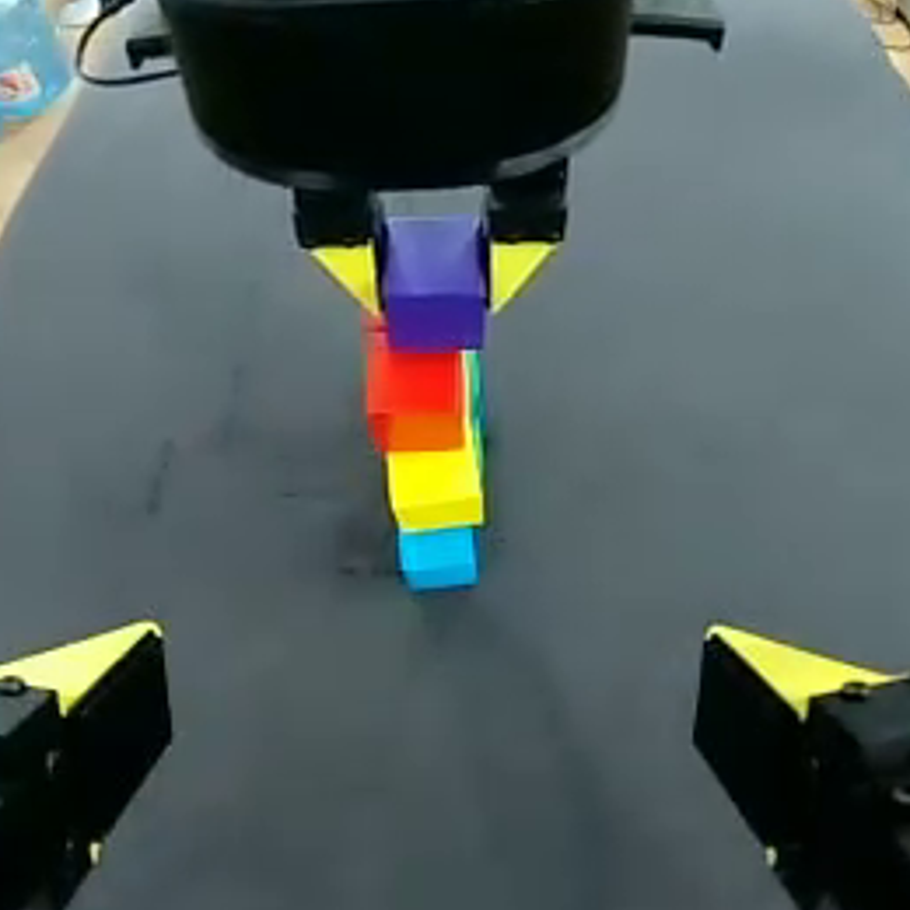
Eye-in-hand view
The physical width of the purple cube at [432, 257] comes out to 3.1 cm.
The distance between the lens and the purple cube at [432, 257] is 22.3 cm.
